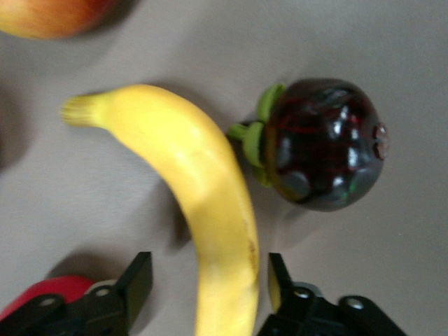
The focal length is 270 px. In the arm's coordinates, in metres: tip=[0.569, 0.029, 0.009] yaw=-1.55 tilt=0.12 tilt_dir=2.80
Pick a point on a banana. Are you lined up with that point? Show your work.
Banana: at (156, 122)
Going straight down, the gripper lands at: (209, 273)
Offset right in the image ≈ -0.020 m
Offset up in the image ≈ 0.091 m
Image right, in the arm's axes = (cos(yaw), sin(yaw)) = (cos(-1.55), sin(-1.55)) = (0.021, -1.000)
Image up, in the arm's axes = (-sin(yaw), cos(yaw)) = (1.000, 0.021)
Move = offset right × image right + offset up × image up = -0.020 × (0.021, -1.000) + 0.091 × (1.000, 0.021) = (0.091, 0.022) m
Goal = tip + move = (0.569, 0.029) + (0.091, 0.022) = (0.660, 0.051) m
Length of the move = √(0.091² + 0.022²) = 0.094 m
Lined up (within 0.02 m)? 0.094 ≥ 0.02, so no
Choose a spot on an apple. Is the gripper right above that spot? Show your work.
Apple: at (30, 19)
Going straight down, the gripper lands at: (209, 273)
Offset right in the image ≈ -0.069 m
Offset up in the image ≈ 0.136 m
Image right, in the arm's axes = (cos(yaw), sin(yaw)) = (cos(-1.55), sin(-1.55)) = (0.021, -1.000)
Image up, in the arm's axes = (-sin(yaw), cos(yaw)) = (1.000, 0.021)
Move = offset right × image right + offset up × image up = -0.069 × (0.021, -1.000) + 0.136 × (1.000, 0.021) = (0.135, 0.072) m
Goal = tip + move = (0.569, 0.029) + (0.135, 0.072) = (0.704, 0.101) m
Length of the move = √(0.135² + 0.072²) = 0.153 m
Lined up (within 0.02 m)? 0.153 ≥ 0.02, so no
